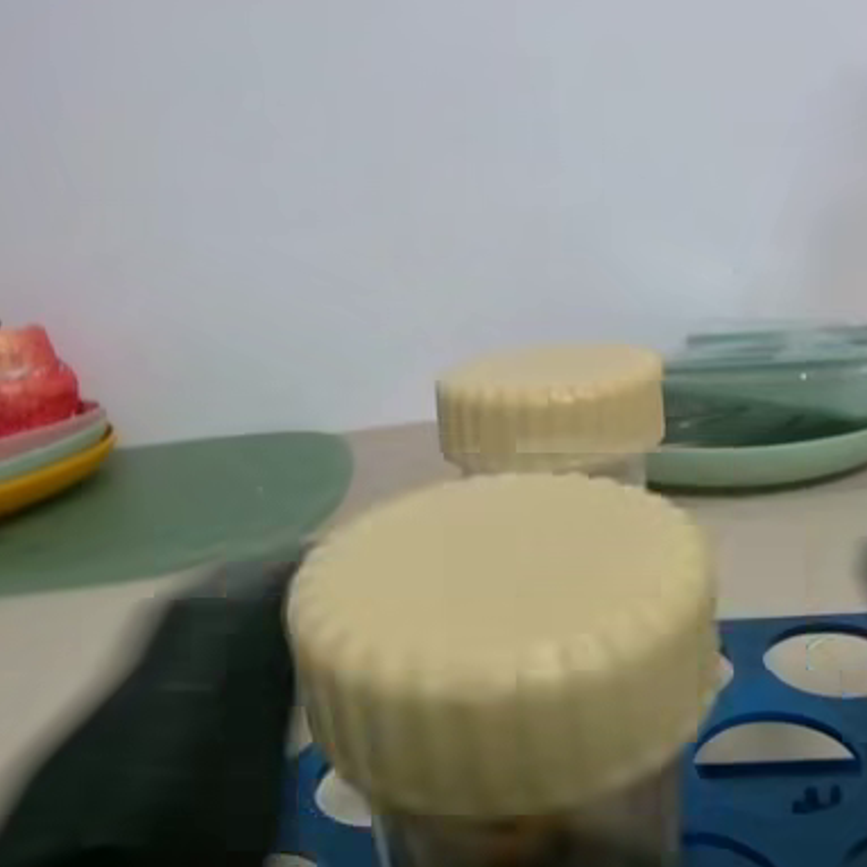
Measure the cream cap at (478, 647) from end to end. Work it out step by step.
Physical size ~ 3.4 cm
Endpoints: (294, 655), (717, 637)
Size in pixels = sqrt((717 - 294)**2 + (655 - 637)**2) = 423 px
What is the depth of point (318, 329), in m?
0.558
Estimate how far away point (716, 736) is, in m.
0.164
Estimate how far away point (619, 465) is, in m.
0.133
